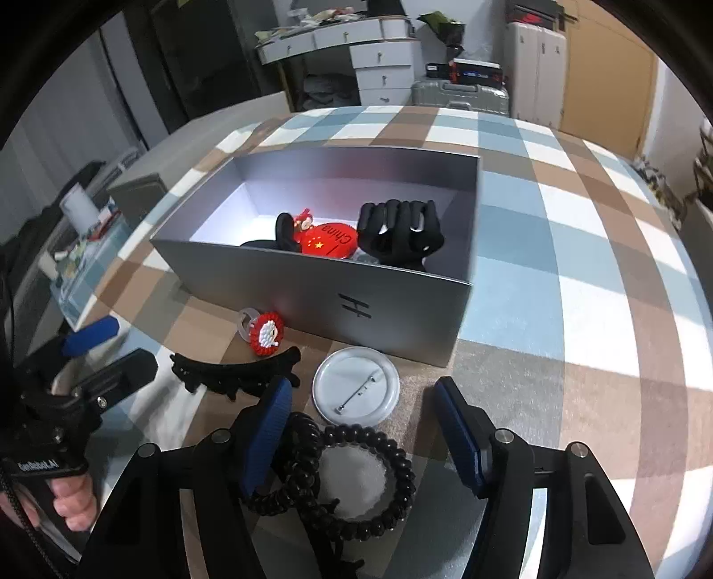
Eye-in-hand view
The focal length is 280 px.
(1) Looking at this photo, is the spot at pixel (333, 514) or the spot at pixel (194, 179) farther from where the picture was taken?
Solution: the spot at pixel (194, 179)
(2) How far into the scene is the spot at pixel (565, 430), counting from the camera? Use metres.
Solution: around 0.099 m
(3) Find the distance between the spot at pixel (492, 216) and the camera. Use metres.
Solution: around 0.187 m
